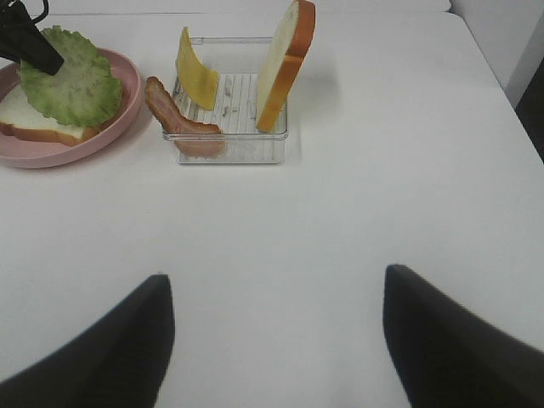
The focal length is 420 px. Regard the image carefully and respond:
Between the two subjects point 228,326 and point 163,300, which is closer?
point 163,300

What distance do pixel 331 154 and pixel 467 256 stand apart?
0.174m

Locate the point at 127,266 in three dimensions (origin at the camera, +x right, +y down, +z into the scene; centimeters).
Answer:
(-13.4, 7.2, 39.4)

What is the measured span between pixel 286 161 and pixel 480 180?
205 mm

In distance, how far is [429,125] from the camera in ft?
1.654

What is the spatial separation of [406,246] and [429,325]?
0.322 metres

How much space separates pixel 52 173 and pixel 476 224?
1.458 feet

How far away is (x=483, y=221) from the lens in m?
0.415

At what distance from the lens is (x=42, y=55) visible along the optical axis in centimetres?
43.6

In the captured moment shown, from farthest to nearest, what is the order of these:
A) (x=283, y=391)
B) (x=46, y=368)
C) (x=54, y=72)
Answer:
(x=54, y=72)
(x=283, y=391)
(x=46, y=368)

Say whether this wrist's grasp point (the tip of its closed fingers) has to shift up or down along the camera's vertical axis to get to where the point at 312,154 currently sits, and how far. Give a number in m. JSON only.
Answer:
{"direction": "up", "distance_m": 0.070}

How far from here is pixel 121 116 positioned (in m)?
0.482

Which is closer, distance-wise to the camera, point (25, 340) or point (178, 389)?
point (178, 389)

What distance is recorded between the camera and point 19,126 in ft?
1.588

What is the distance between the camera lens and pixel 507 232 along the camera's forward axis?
1.335 feet

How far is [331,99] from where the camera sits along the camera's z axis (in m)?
0.541

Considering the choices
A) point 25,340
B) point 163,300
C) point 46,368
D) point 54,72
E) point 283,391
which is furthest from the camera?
point 54,72

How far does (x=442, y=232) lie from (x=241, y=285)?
197 millimetres

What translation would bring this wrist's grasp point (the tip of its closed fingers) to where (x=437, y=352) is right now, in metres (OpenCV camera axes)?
(0.034, 0.002, -0.032)

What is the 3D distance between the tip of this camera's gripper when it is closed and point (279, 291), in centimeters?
25.9

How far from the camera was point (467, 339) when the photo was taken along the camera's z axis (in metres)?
0.080

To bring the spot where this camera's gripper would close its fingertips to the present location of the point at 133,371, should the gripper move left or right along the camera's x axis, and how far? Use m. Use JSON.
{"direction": "left", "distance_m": 0.029}

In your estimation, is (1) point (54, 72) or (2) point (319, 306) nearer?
(2) point (319, 306)

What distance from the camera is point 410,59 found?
1.930ft

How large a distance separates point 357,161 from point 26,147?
1.231 ft

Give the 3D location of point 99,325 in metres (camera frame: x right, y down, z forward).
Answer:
(-0.036, 0.028, 0.089)

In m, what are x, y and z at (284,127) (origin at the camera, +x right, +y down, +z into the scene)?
(0.012, -0.064, 0.449)
